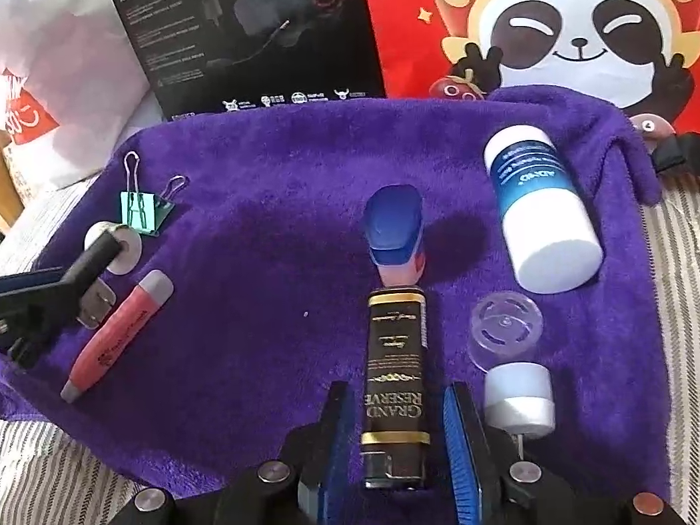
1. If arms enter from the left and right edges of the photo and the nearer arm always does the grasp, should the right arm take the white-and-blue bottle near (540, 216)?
yes
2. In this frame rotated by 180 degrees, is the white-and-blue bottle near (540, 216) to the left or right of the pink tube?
left
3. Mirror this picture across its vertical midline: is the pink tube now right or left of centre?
right
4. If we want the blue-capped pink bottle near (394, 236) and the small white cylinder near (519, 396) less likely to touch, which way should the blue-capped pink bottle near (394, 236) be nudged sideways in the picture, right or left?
left
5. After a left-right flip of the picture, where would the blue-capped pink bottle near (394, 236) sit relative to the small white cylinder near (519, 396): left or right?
right
